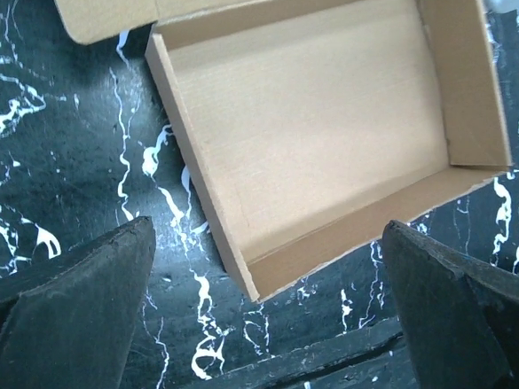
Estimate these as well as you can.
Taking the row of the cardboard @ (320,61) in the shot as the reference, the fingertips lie below it.
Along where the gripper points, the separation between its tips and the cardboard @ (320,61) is 20.3 cm.
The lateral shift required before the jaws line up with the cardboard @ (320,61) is 4.2 cm to the right.
